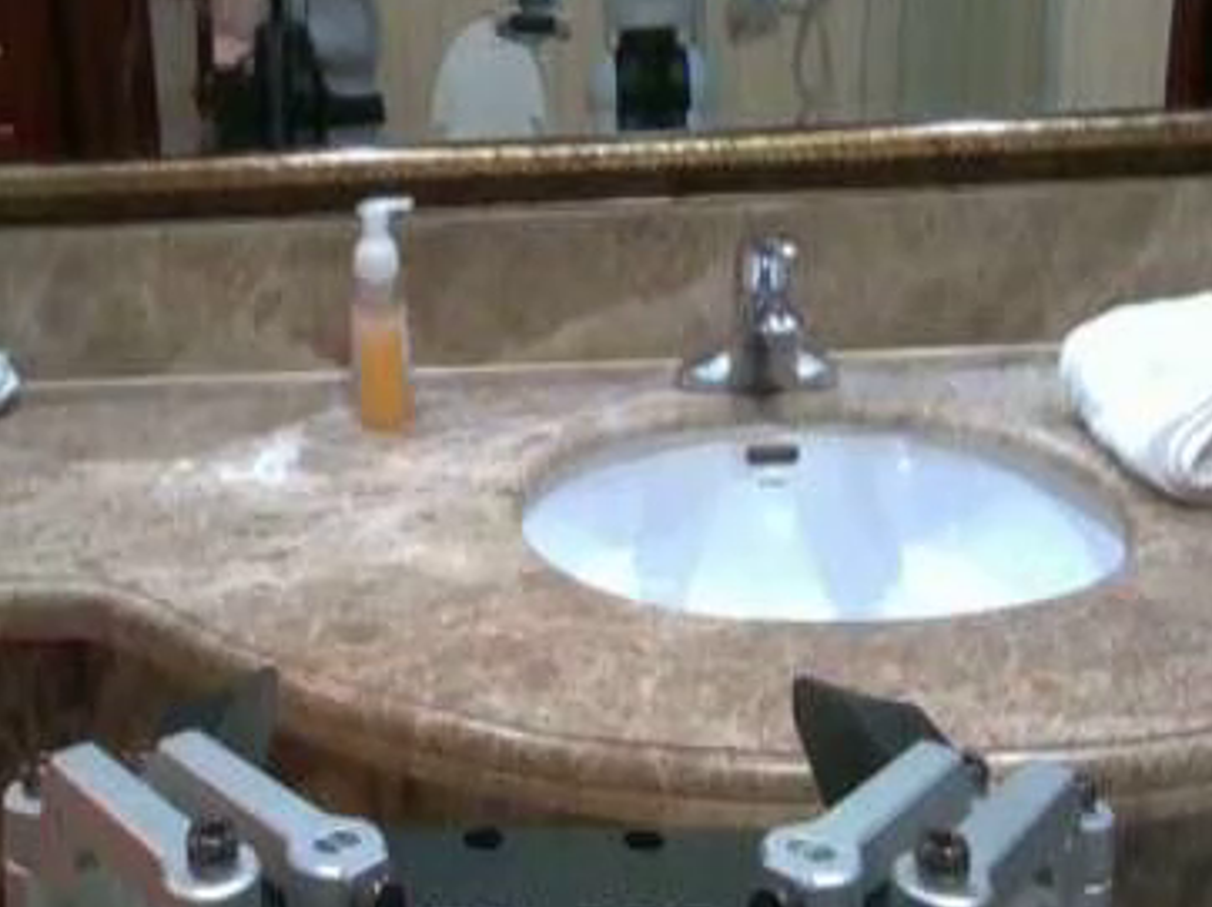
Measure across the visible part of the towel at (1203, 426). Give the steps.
Physical size ~ 13.6 cm
Endpoints: (1200, 499), (1209, 292)
Size in pixels = sqrt((1209 - 1200)**2 + (499 - 292)**2) = 207 px
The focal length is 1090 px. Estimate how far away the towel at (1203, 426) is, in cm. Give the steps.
Distance = focal length * physical size / size in pixels = 1090 * 13.6 / 207 = 71.6 cm
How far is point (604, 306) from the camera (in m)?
0.928
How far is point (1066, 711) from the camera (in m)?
0.511
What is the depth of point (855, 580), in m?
0.639
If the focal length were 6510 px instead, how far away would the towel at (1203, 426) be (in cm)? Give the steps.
Distance = focal length * physical size / size in pixels = 6510 * 13.6 / 207 = 427.7 cm
